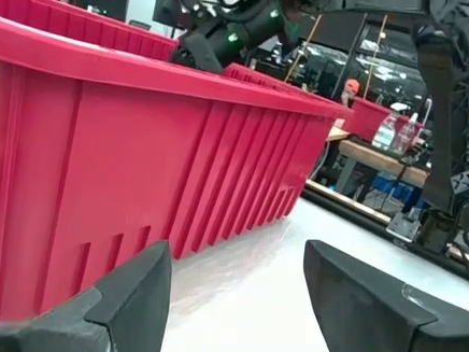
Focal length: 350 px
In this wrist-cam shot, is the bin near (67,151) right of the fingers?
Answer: nope
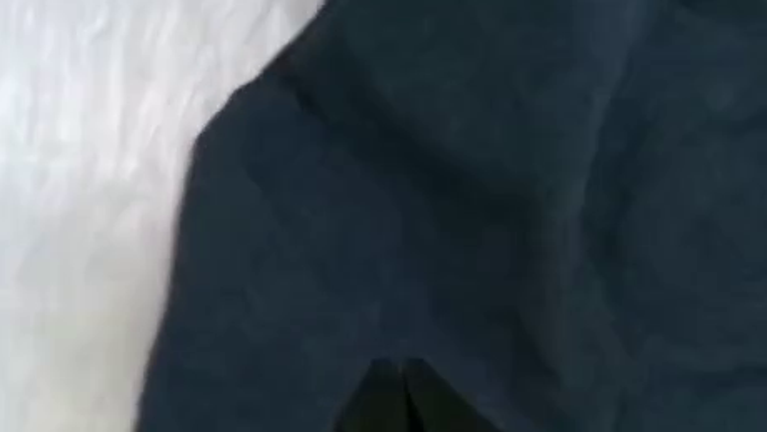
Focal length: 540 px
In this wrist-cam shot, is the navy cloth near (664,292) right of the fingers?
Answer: yep
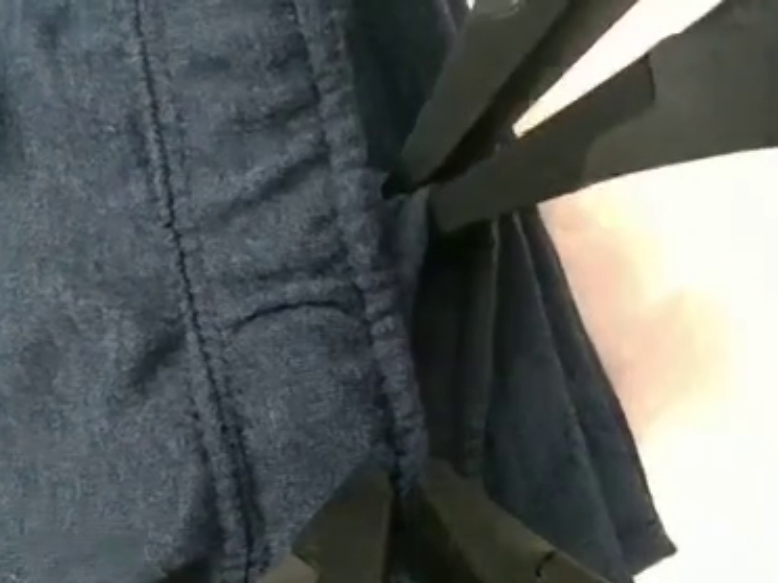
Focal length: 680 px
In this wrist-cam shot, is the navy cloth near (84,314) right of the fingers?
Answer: nope
